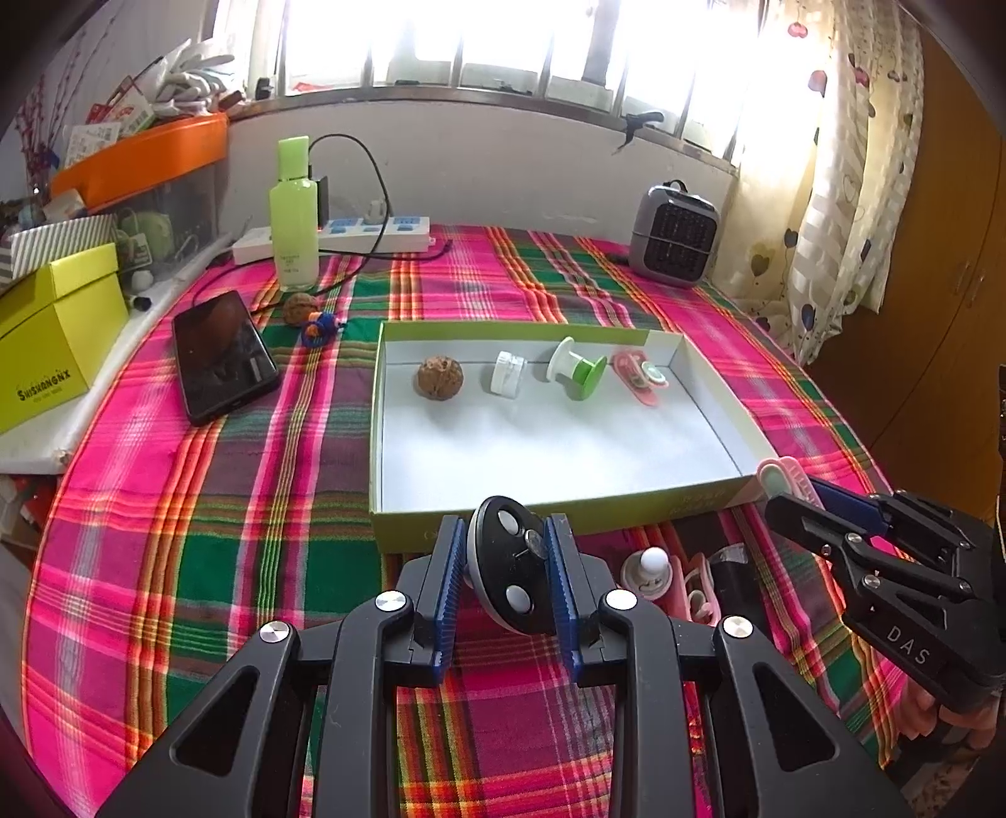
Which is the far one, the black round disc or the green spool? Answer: Probably the green spool.
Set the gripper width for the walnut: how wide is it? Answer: About 29 millimeters, judging by the image.
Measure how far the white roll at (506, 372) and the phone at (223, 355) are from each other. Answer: roughly 214 millimeters
